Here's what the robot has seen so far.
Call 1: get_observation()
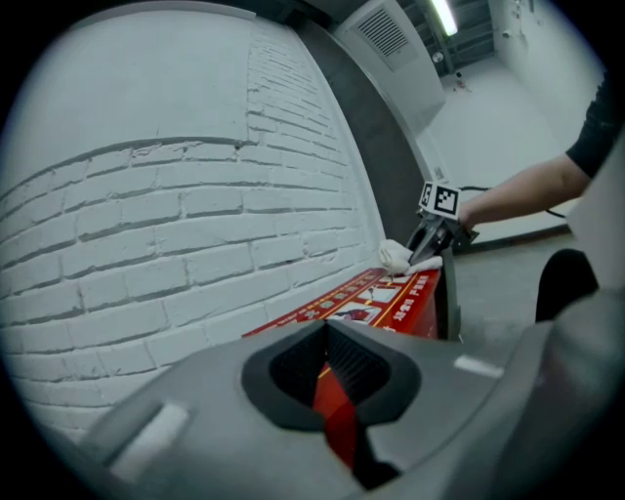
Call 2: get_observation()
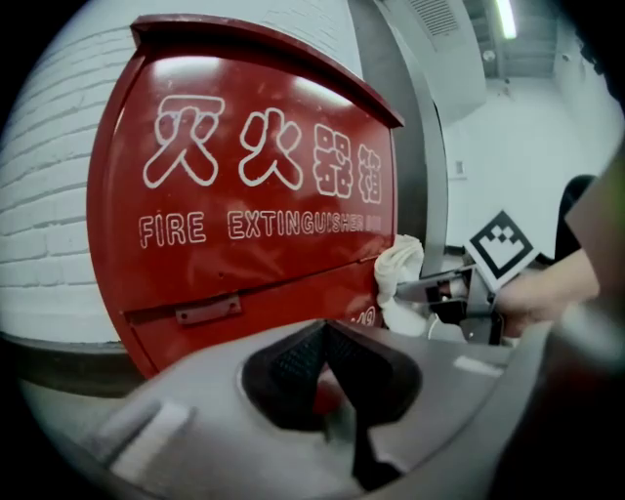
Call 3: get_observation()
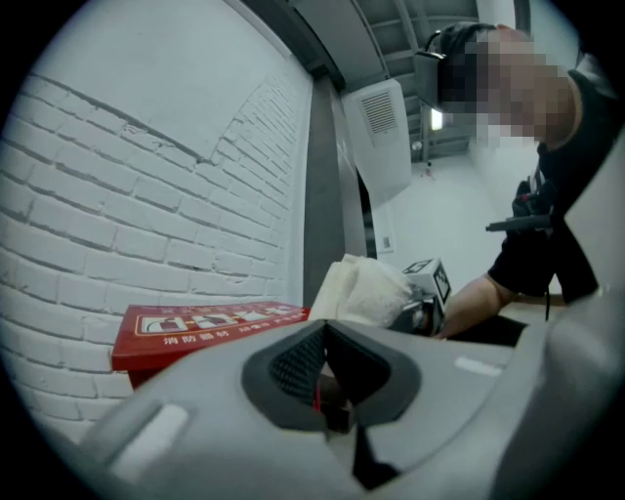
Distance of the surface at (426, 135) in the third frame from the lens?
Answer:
186.6 centimetres
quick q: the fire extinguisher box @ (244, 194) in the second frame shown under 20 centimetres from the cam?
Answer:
yes
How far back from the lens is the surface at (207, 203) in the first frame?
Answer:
24.5 centimetres
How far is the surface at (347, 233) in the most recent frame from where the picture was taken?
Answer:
60.4 centimetres
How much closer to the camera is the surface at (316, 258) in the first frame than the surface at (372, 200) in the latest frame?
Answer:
273.9 centimetres
